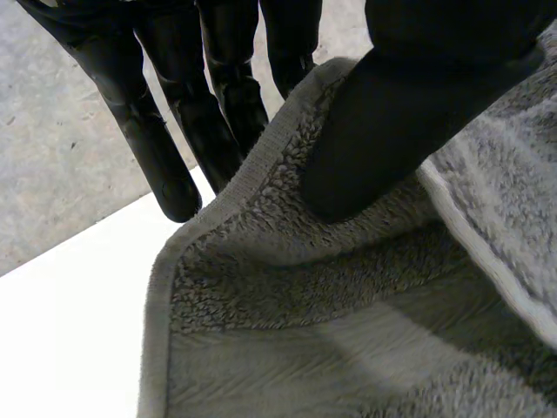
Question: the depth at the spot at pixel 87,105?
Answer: 0.432 meters

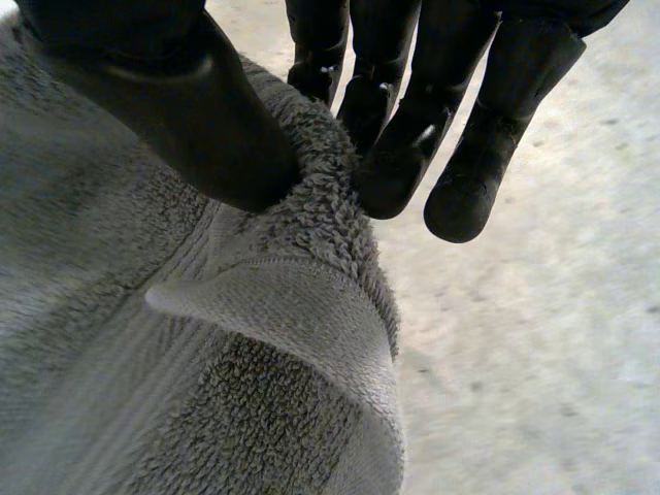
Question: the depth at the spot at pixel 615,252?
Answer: 0.538 meters

